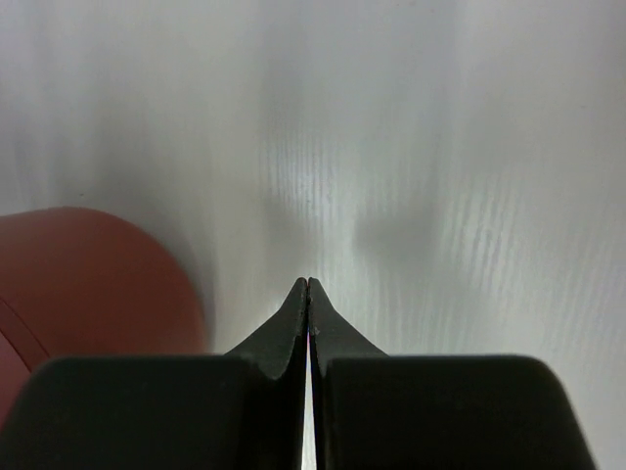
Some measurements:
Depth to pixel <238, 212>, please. Pixel <238, 212> sits about 7.6 in away.
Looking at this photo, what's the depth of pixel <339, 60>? Roughly 6.4 in from the viewpoint.
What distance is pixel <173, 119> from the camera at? It's about 7.6 in away.
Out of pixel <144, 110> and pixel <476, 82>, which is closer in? Pixel <476, 82> is closest.
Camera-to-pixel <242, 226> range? The depth is 7.7 in.
